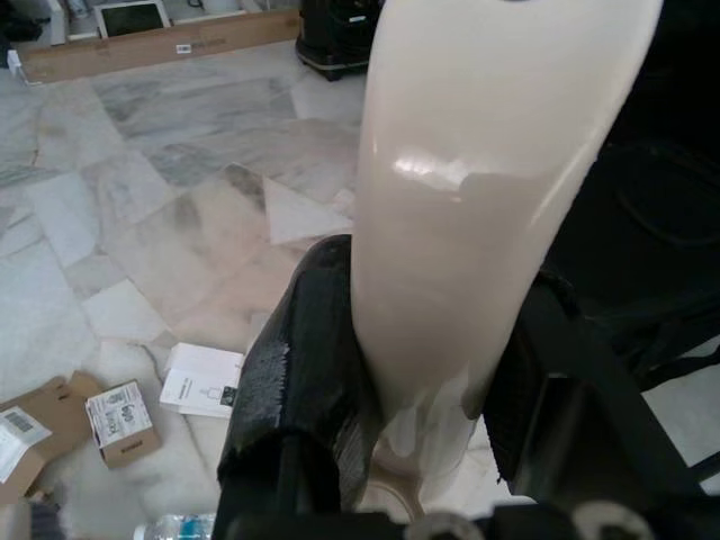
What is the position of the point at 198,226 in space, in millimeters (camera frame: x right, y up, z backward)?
(-392, 89, -1097)

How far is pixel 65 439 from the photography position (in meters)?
0.741

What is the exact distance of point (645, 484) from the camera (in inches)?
2.89

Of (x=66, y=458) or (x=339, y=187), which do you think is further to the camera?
(x=339, y=187)

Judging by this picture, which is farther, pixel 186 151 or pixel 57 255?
pixel 186 151

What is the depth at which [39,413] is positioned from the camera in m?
0.775

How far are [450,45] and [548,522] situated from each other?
0.260 ft

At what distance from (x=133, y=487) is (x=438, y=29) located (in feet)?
2.776

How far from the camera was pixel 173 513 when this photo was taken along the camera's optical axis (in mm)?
703

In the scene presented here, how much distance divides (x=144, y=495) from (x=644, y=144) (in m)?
1.147

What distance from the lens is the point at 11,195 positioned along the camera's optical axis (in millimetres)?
1166

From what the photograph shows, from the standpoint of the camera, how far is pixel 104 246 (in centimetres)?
105.0

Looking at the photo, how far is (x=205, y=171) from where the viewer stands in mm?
1237

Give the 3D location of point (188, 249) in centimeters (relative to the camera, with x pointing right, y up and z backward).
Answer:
(-39.8, 3.3, -105.0)

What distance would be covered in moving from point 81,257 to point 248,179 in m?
0.436

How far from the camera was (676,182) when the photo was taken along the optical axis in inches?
34.64

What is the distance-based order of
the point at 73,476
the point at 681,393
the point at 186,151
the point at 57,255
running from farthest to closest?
the point at 186,151 → the point at 57,255 → the point at 681,393 → the point at 73,476

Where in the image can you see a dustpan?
(496,191)
